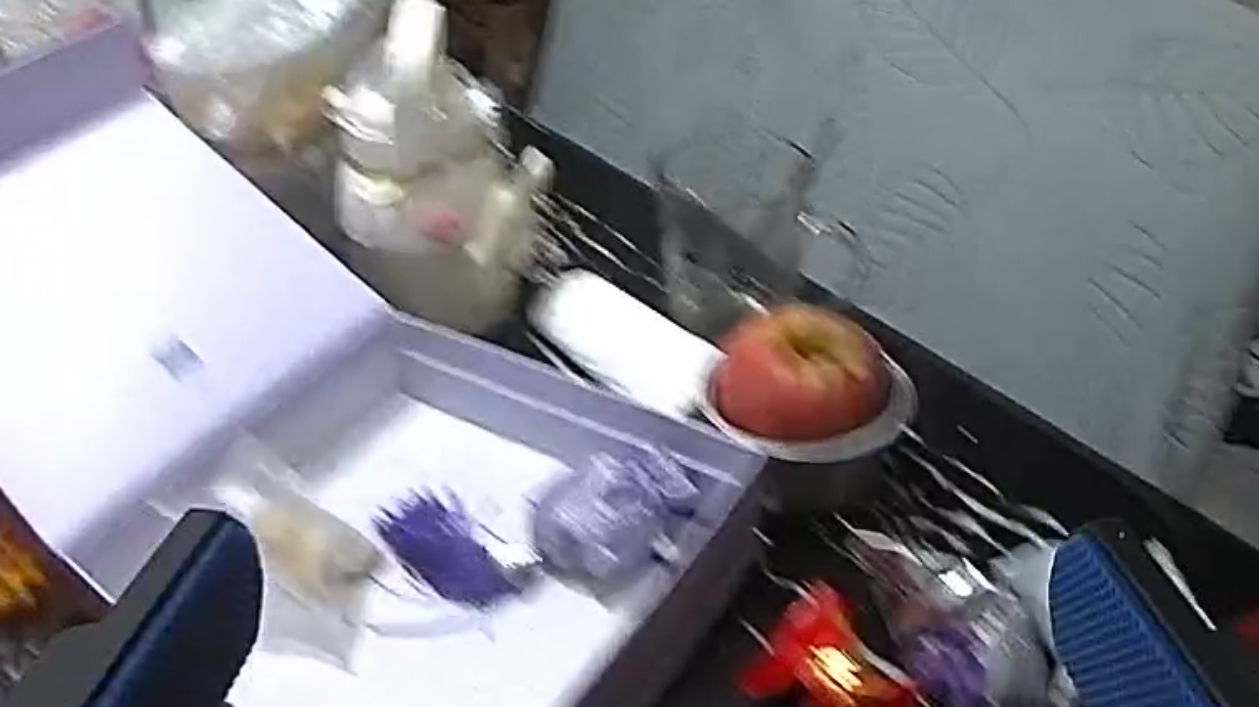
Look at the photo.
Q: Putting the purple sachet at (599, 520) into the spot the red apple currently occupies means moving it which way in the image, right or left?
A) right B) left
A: A
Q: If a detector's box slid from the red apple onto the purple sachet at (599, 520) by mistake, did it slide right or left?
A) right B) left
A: B
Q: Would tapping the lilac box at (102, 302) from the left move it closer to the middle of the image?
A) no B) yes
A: B
